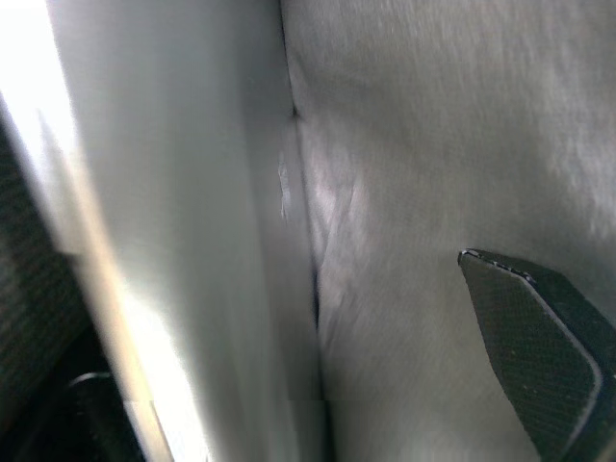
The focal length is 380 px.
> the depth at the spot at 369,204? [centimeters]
It's about 13.6 cm away.
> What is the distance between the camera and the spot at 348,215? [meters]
0.143 m, roughly.
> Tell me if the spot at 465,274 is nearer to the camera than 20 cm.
yes
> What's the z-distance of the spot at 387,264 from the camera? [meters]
About 0.138 m.
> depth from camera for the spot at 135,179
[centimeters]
Maybe 7.7 cm.
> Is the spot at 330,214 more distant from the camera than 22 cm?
no
